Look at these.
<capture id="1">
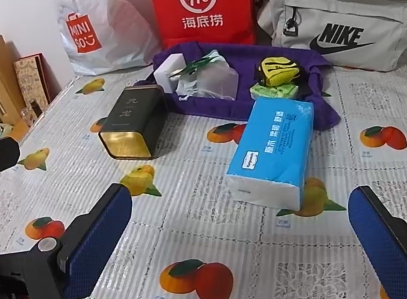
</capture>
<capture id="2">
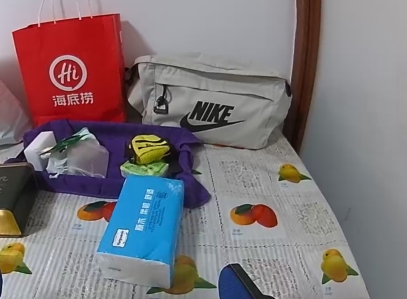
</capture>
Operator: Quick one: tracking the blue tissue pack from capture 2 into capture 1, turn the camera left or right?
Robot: right
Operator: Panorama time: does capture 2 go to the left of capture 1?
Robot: no
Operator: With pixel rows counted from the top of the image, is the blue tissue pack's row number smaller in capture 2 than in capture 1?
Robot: no
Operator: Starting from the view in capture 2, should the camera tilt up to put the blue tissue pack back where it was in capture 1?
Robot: no
